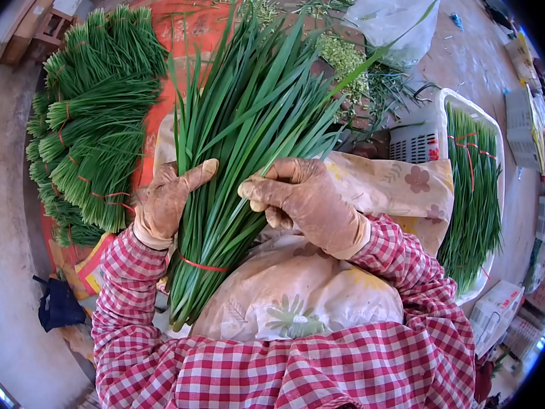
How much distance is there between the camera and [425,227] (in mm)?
357

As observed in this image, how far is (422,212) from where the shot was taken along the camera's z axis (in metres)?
0.343

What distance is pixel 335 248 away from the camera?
0.665 feet

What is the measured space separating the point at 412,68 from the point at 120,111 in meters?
1.301

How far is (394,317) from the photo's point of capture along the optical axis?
17.6cm

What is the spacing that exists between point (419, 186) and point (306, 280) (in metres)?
0.368

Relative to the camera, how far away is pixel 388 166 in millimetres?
433

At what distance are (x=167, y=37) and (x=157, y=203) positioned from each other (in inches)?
36.26

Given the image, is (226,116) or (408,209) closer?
(226,116)

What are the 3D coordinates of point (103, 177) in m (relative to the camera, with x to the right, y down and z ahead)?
(-0.642, -0.106, 0.601)

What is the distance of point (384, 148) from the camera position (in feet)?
2.354

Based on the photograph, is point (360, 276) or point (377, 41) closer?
point (360, 276)

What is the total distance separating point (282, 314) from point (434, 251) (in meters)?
0.407

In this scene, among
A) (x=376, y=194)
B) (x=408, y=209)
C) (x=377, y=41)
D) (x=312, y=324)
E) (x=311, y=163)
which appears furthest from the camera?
(x=377, y=41)

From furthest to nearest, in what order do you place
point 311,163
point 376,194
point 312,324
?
point 376,194, point 311,163, point 312,324

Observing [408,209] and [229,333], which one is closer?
[229,333]

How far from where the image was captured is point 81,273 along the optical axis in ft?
2.241

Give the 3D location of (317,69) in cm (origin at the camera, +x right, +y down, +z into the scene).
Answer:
(14.2, -40.0, 51.9)

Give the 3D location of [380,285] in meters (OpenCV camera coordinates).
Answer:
(0.122, 0.089, 0.198)

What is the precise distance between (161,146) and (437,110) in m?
0.643

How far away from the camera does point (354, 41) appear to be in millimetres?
533

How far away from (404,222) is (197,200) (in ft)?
1.311

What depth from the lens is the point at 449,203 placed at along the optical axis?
13.62 inches
